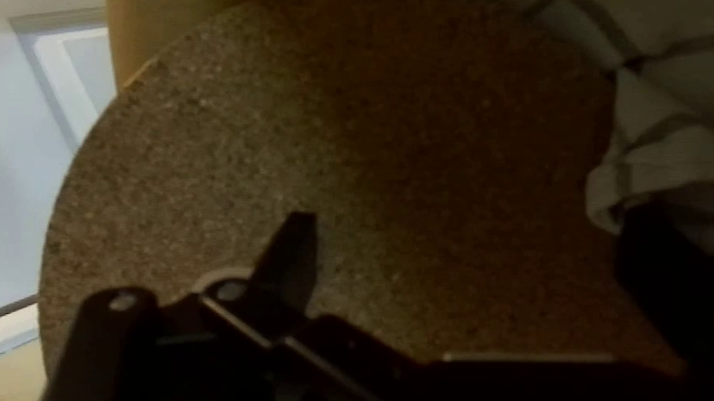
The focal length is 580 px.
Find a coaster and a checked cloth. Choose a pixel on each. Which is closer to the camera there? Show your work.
Coaster: at (396, 162), depth ≈ 15.6 cm
Checked cloth: at (702, 13), depth ≈ 13.3 cm
Compare the depths: 13.3 < 15.6
Closer to the camera: checked cloth
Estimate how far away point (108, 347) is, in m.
0.094
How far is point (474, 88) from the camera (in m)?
0.155
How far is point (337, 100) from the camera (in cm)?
15.6
